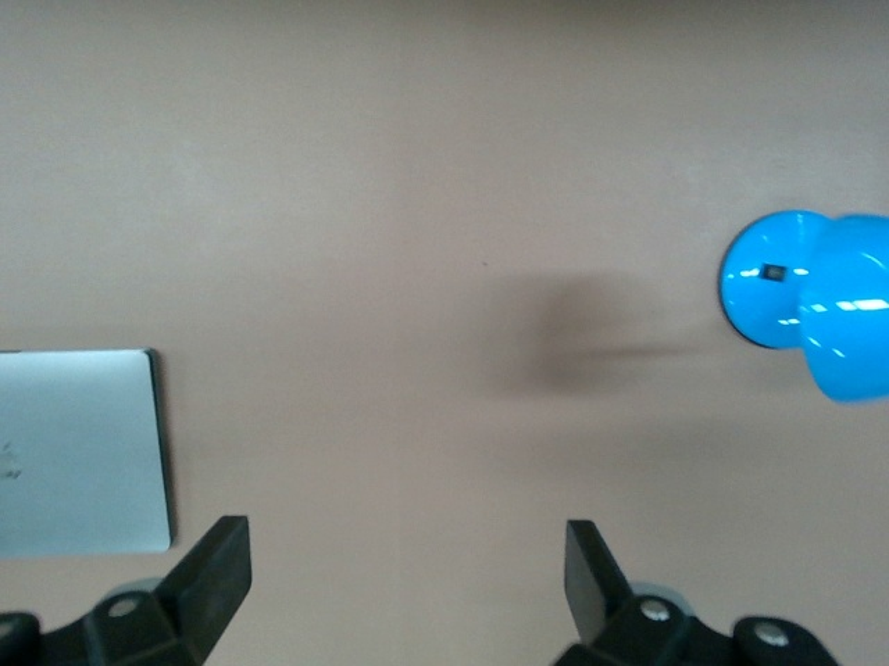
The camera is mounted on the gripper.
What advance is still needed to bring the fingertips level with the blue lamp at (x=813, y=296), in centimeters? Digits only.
16.0
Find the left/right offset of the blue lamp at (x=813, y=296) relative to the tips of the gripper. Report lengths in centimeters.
23.0 right
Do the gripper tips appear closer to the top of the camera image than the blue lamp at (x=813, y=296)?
no
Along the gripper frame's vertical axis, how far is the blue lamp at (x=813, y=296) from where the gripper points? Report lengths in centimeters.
6.5 up
